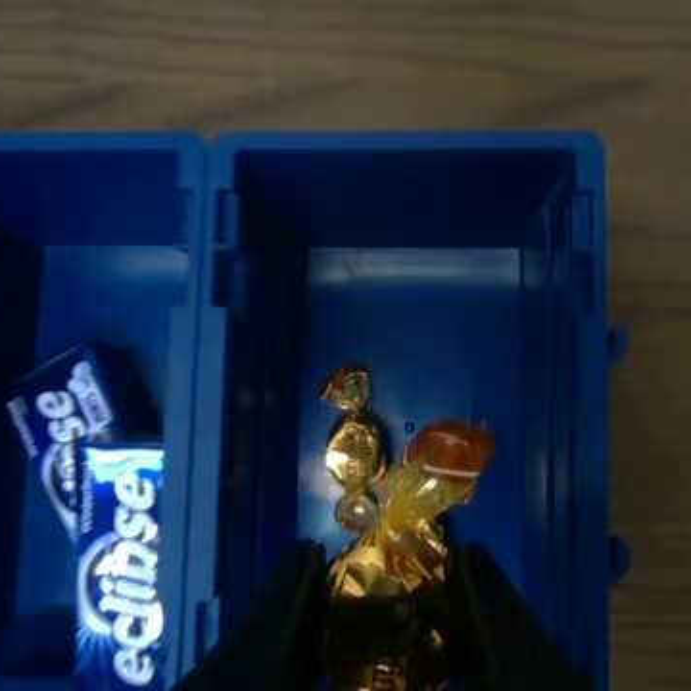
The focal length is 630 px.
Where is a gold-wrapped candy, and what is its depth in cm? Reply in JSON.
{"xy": [354, 444], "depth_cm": 22.0}
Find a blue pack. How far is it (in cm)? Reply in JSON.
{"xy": [119, 605], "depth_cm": 18.4}
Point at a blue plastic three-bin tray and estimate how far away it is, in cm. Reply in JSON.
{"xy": [269, 258], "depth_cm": 19.8}
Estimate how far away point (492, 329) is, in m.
0.234
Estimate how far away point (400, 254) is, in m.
0.237
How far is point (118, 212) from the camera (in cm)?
20.7
